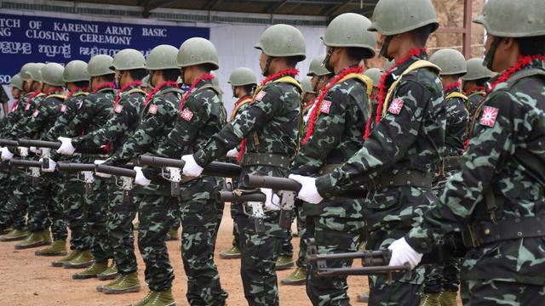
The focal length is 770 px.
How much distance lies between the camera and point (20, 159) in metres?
11.0

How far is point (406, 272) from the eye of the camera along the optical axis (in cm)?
363

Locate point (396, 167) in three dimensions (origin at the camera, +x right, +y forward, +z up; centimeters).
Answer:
(72, 444, -9)

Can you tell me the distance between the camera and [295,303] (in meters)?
8.04

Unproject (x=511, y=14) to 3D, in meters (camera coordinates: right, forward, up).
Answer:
(1.12, 3.60, 0.65)

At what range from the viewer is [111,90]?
977 cm

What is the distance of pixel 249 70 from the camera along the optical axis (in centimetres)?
1186

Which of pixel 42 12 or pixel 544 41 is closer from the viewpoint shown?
pixel 544 41

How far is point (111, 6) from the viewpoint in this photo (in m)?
20.0

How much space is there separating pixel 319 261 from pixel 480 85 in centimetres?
650

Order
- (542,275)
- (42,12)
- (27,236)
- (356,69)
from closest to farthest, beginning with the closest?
(542,275)
(356,69)
(27,236)
(42,12)

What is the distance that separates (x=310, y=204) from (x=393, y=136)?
4.35 ft

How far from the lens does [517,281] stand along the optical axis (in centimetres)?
342

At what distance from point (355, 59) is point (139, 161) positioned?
2.16 m

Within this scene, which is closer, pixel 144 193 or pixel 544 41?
pixel 544 41

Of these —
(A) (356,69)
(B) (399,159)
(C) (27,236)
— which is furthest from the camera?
(C) (27,236)

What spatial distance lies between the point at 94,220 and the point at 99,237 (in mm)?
227

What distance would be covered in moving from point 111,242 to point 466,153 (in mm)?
5807

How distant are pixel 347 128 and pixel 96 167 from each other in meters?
3.52

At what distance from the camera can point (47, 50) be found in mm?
18938

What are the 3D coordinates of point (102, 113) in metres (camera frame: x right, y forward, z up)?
(-2.11, 9.50, 0.49)

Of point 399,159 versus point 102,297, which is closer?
point 399,159

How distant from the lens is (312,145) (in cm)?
529
